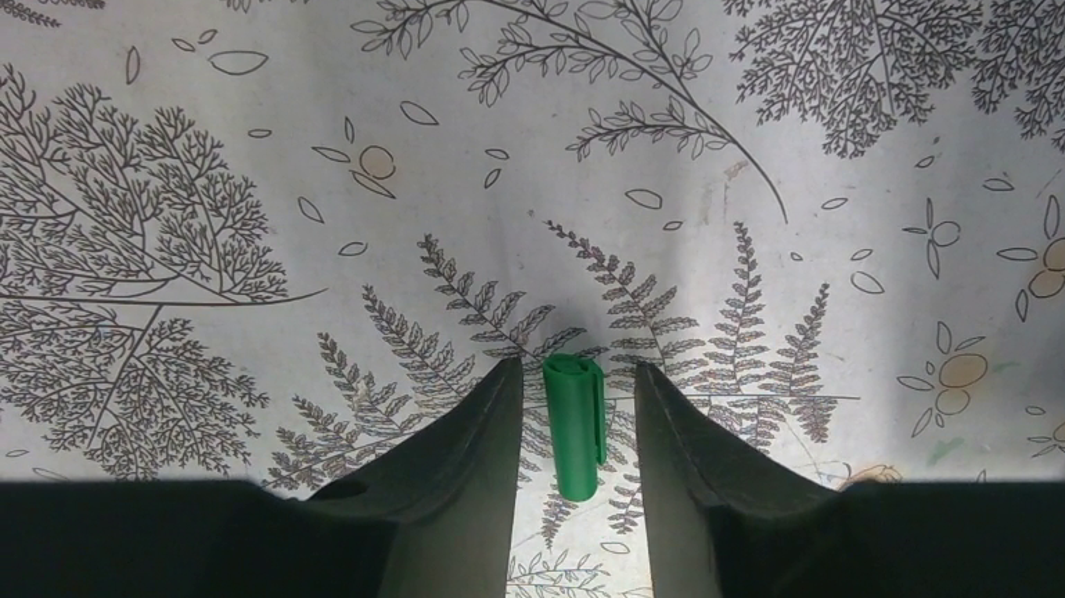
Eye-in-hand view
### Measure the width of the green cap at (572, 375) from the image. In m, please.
0.014 m

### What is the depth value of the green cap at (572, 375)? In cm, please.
14.2 cm

